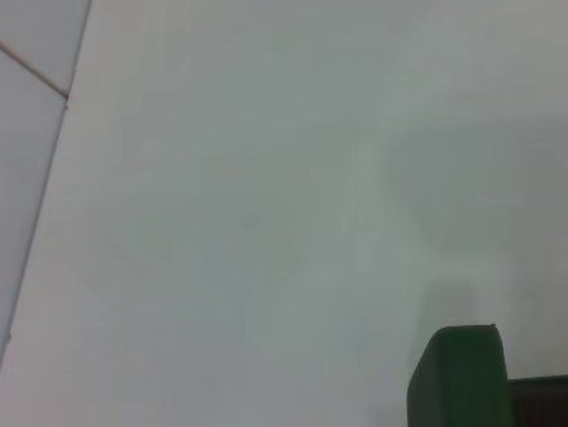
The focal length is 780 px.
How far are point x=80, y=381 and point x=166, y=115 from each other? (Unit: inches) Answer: Best guess: 5.6 in.
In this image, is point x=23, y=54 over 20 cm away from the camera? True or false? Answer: True
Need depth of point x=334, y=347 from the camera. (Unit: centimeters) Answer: 31.9 cm.
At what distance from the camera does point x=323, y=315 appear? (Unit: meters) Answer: I'd say 0.327 m.
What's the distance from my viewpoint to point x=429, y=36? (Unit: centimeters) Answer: Estimated at 35.6 cm.
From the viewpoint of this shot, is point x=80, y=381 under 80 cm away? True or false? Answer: True
